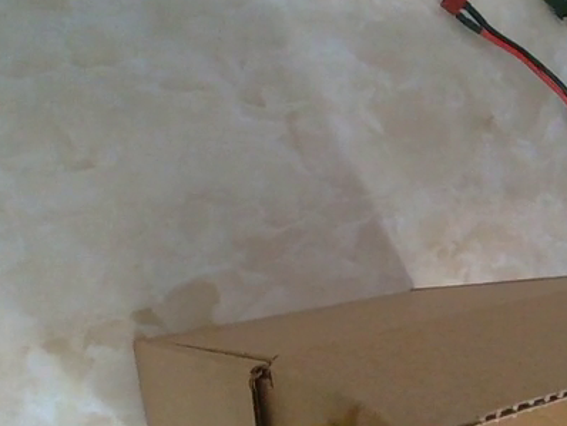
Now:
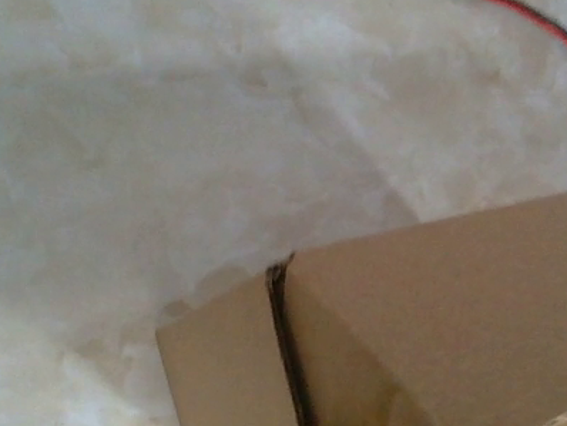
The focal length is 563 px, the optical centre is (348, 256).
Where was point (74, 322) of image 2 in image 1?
[43, 319]
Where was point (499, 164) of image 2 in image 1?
[474, 209]
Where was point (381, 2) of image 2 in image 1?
[391, 32]
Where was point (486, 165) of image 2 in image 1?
[462, 209]
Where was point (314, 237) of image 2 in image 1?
[285, 261]
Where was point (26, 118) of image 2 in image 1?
[21, 111]
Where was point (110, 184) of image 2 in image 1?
[96, 187]
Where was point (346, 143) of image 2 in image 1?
[332, 172]
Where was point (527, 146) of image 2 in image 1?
[505, 194]
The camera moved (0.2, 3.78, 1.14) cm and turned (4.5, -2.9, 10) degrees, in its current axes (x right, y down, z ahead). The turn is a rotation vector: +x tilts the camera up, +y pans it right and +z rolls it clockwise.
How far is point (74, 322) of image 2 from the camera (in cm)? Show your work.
Same point in image 1: (43, 319)
Lens distortion: small
Corrected for the turn = (43, 319) rotated by (-4.5, 2.9, -10) degrees = (94, 411)
Shift in y = 411 - 322 = 89 px
Pixels from centre = 411 - 256 = 155 px
Depth = (focal length × move down - pixels from centre × move ahead) / shift = (563 × 3.78 - 155 × 1.14) / 89 = (2128.14 - 176.7) / 89 = 1951.44 / 89 = 21.9 cm
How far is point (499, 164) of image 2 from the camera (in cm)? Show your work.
Same point in image 1: (474, 209)
Lens distortion: small
Corrected for the turn = (474, 209) rotated by (-4.5, 2.9, -10) degrees = (497, 229)
Shift in y = 229 - 164 = 65 px
Pixels from centre = 229 - 256 = -27 px
Depth = (focal length × move down - pixels from centre × move ahead) / shift = (563 × 3.78 - (-27) × 1.14) / 65 = (2128.14 - (-30.78)) / 65 = 2158.92 / 65 = 33.2 cm
